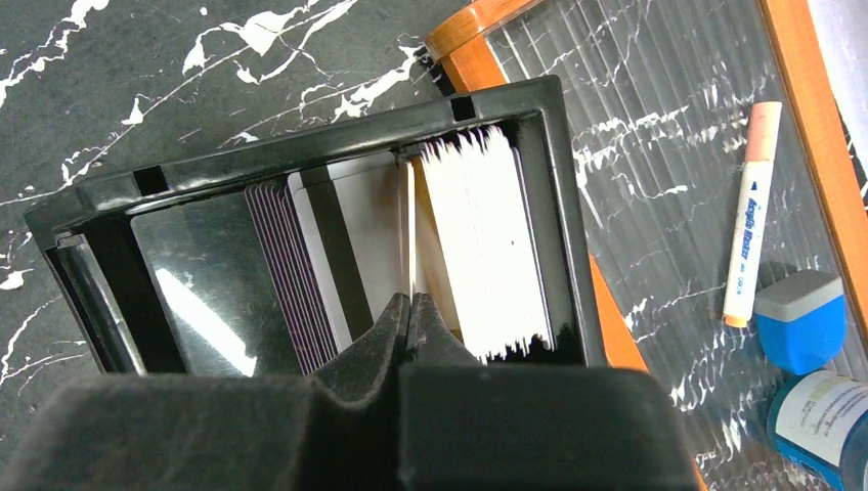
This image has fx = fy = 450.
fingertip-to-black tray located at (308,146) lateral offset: Left: 28 mm
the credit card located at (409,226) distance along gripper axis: 36 mm
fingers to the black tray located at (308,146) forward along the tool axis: 23 mm
